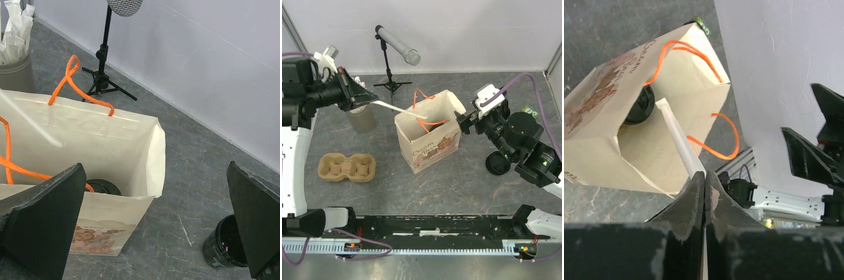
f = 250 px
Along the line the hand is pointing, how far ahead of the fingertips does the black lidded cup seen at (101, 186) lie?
12 cm ahead.
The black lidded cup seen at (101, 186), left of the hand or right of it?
I'd say left.
